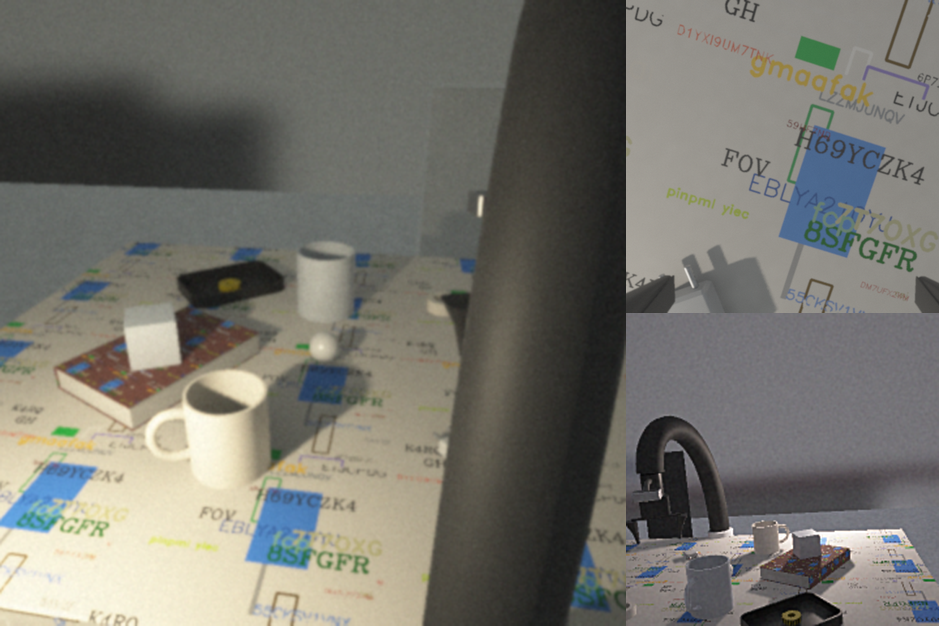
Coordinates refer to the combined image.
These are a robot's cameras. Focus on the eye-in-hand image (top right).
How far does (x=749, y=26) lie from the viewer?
0.196m

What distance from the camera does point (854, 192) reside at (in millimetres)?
205

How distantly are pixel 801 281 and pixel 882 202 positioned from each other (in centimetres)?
8.0

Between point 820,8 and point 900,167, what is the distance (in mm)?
117

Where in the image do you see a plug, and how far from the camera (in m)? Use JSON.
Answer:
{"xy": [696, 297], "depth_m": 0.201}

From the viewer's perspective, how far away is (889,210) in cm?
20.5

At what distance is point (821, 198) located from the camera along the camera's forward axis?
0.678 feet

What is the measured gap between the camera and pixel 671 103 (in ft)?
0.671

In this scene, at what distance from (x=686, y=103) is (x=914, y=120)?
152 mm

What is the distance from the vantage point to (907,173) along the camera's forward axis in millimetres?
201

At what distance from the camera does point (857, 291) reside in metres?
0.213

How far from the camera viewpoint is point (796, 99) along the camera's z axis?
0.200 metres

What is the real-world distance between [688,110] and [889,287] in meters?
0.186

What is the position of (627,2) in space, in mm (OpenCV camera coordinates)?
(-99, -99, 198)

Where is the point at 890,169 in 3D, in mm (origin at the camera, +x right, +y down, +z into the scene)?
(73, 9, 202)
